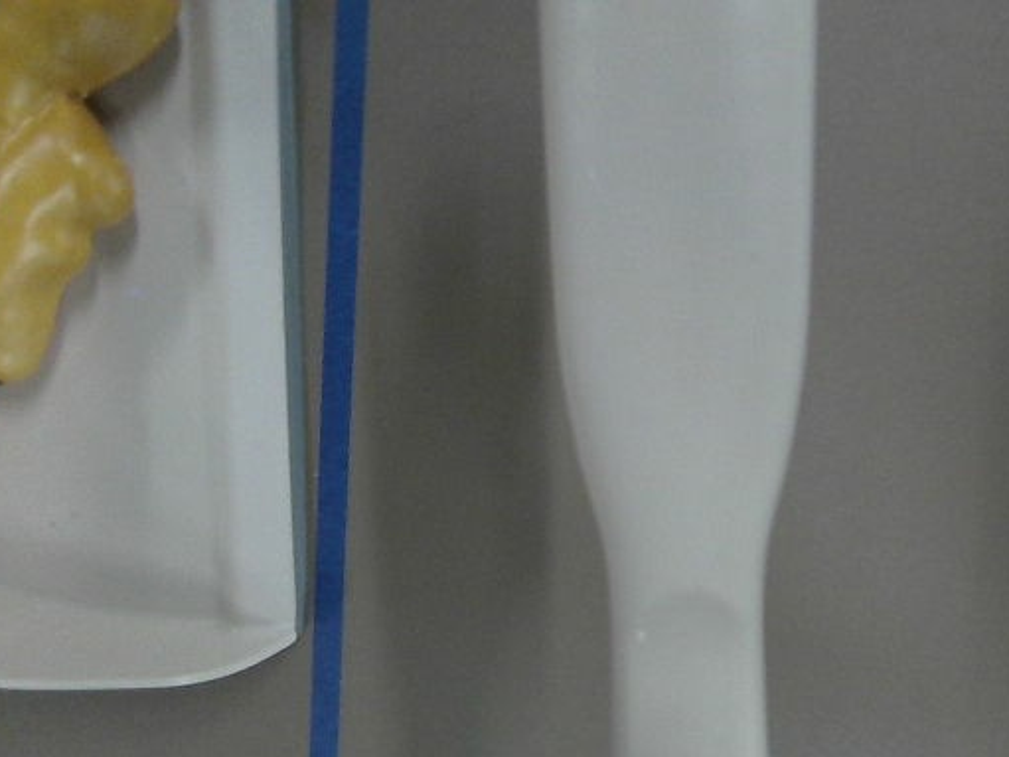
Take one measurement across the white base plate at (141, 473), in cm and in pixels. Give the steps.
True size: about 19.7 cm
Edge pixels: (140, 70), (140, 686)
Size in pixels = 686 - 70 = 616 px
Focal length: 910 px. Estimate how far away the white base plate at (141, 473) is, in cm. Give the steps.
Distance from the camera = focal length * true size / size in pixels = 910 * 19.7 / 616 = 29.1 cm
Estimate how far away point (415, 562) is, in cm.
30.8
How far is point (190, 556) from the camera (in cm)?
30.6
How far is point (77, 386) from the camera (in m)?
0.29
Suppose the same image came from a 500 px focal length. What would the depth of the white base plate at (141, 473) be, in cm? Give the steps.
Distance from the camera = focal length * true size / size in pixels = 500 * 19.7 / 616 = 16.0 cm
